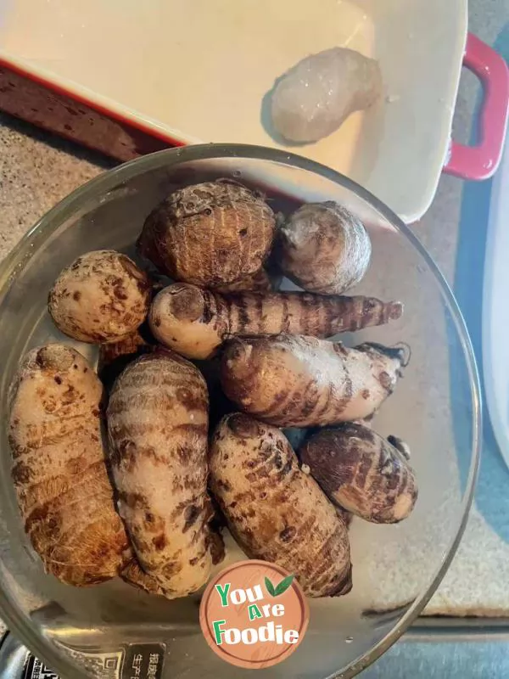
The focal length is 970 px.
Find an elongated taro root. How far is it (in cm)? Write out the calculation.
Pixel: (255, 316)
Edges: (148, 318), (400, 311)
Size in the image = √((400 - 148)² + (318 - 311)²) = 252 px
True size ≈ 11.3 cm
Depth = focal length · true size / size in the image = 970 · 11.3 / 252 = 43.5 cm
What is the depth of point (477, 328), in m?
0.548
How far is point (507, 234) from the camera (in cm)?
54.4
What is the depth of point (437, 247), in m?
0.557
